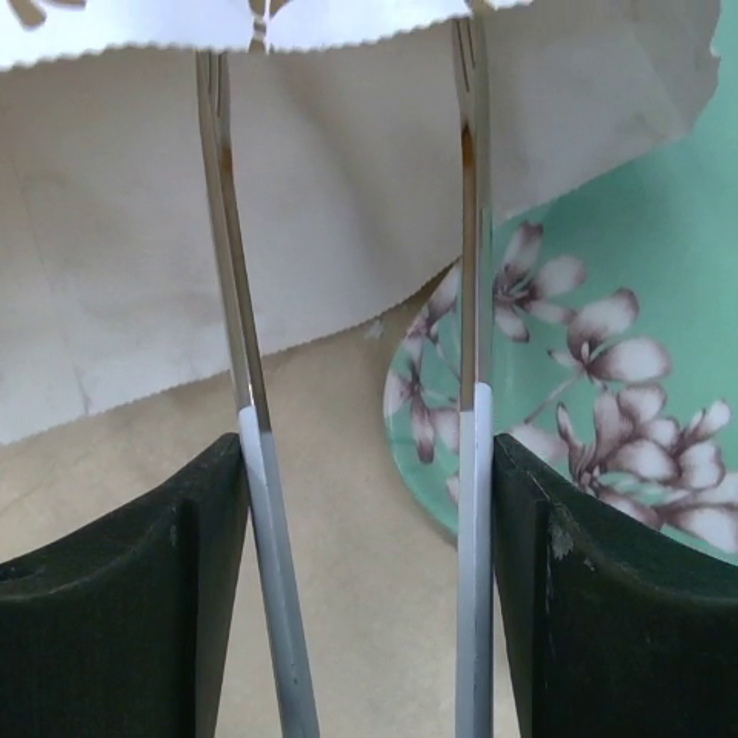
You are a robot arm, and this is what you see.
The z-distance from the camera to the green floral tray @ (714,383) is 8.1 in.
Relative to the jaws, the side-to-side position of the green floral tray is 4.2 in to the right.
